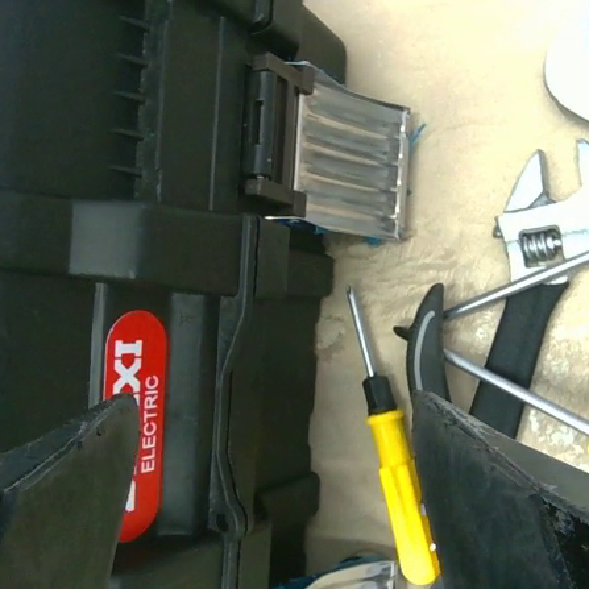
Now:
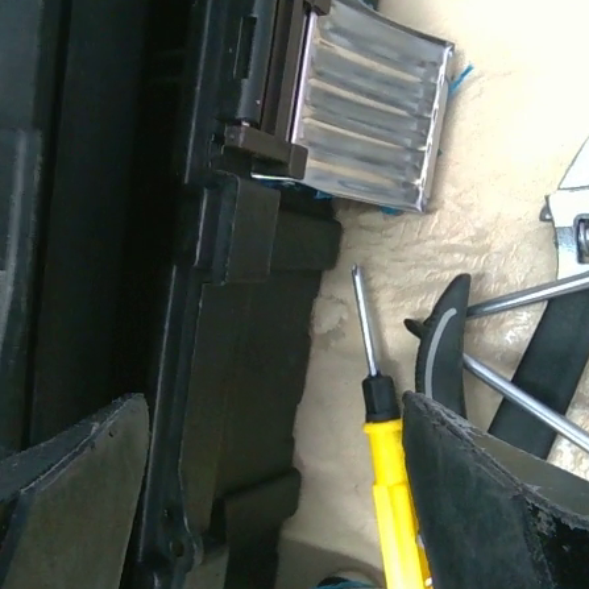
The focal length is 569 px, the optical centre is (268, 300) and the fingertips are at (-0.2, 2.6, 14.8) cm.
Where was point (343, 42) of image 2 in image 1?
[324, 113]
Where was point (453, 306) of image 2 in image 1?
[432, 309]
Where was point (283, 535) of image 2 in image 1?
[309, 531]
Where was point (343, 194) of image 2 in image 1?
[335, 229]
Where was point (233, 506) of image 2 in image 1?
[265, 497]
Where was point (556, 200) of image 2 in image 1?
[504, 221]
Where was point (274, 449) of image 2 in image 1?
[295, 454]
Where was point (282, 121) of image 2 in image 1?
[286, 174]
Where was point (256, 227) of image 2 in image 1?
[274, 256]
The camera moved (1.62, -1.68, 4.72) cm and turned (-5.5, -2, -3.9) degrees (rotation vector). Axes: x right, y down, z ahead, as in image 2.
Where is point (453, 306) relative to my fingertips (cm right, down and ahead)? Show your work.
In image 1: (432, 309)
Lens distortion: small
Corrected for the turn = (432, 309) rotated by (5.5, 2, 3.9) degrees = (455, 266)
Disparity in y = 266 - 306 = -40 px
Pixels from centre = 266 - 300 = -34 px
Depth = (focal length * move down - pixels from centre * move ahead) / disparity = (569 * (-1.68) - (-34) * 4.72) / (-40) = (-955.92 - (-160.48)) / (-40) = -795.44 / (-40) = 19.9 cm
Right of the camera = (x - centre x) * depth / focal length = (453 - 268) * 19.9 / 569 = 6.5 cm
Down from the camera = (y - centre y) * depth / focal length = (306 - 300) * 19.9 / 569 = 0.2 cm
Offset = (right, down, depth) - fingertips = (6.5, 0.2, 19.9) - (-0.2, 2.6, 14.8) = (6.7, -2.4, 5.1) cm
Would the fingertips close on that exact spot? no
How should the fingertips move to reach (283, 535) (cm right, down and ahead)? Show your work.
In image 1: (309, 531)
Lens distortion: small
Corrected for the turn = (309, 531) rotated by (5.5, 2, 3.9) degrees = (314, 473)
Disparity in y = 473 - 535 = -62 px
Pixels from centre = 473 - 300 = 173 px
Depth = (focal length * move down - pixels from centre * move ahead) / disparity = (569 * (-1.68) - 173 * 4.72) / (-62) = (-955.92 - 816.56) / (-62) = -1772.48 / (-62) = 28.6 cm
Right of the camera = (x - centre x) * depth / focal length = (283 - 268) * 28.6 / 569 = 0.8 cm
Down from the camera = (y - centre y) * depth / focal length = (535 - 300) * 28.6 / 569 = 11.8 cm
Offset = (right, down, depth) - fingertips = (0.8, 11.8, 28.6) - (-0.2, 2.6, 14.8) = (1.0, 9.2, 13.8) cm
Would the fingertips close on that exact spot? no
